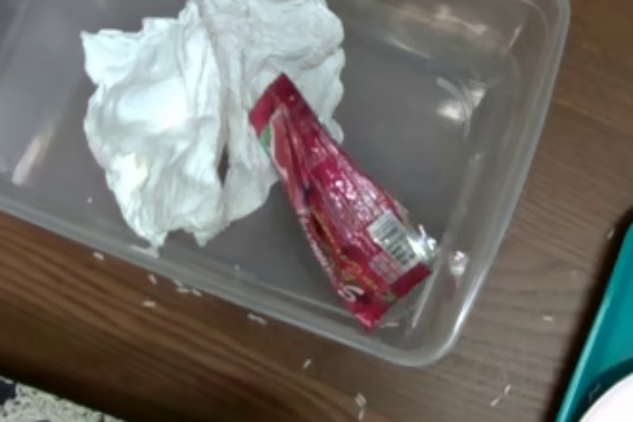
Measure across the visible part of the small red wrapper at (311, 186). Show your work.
Real size ≈ 13.0 cm
Edges: (249, 117), (407, 294)
Size in pixels = √((407 - 249)² + (294 - 117)²) = 237 px
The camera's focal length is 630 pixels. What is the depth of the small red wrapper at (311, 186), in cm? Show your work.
Depth = focal length · real size / size in pixels = 630 · 13.0 / 237 = 34.6 cm
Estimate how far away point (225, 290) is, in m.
0.351
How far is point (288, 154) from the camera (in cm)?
33.7
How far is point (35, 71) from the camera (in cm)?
37.8
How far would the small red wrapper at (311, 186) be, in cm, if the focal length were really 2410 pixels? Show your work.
Depth = focal length · real size / size in pixels = 2410 · 13.0 / 237 = 132.2 cm
